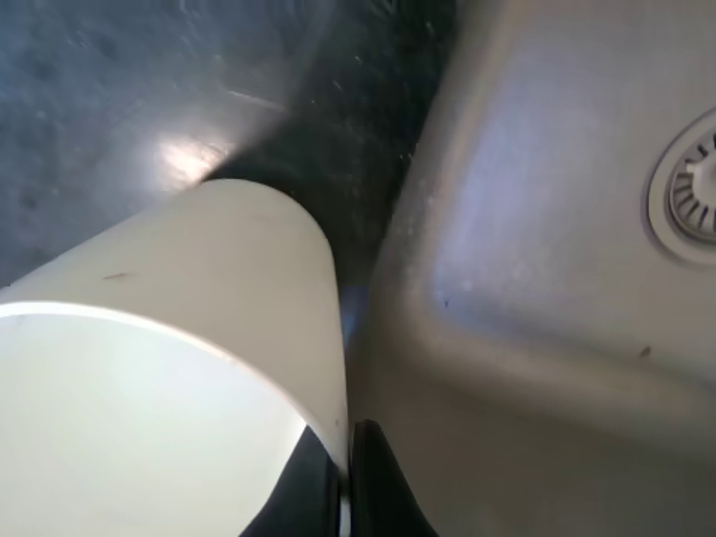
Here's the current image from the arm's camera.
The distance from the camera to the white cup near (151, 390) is 12.5 cm.
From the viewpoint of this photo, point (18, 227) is 16.5 cm away.
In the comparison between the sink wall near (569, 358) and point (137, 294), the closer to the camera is point (137, 294).
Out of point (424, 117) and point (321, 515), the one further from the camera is point (424, 117).
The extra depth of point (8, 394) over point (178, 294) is 2.5 cm.
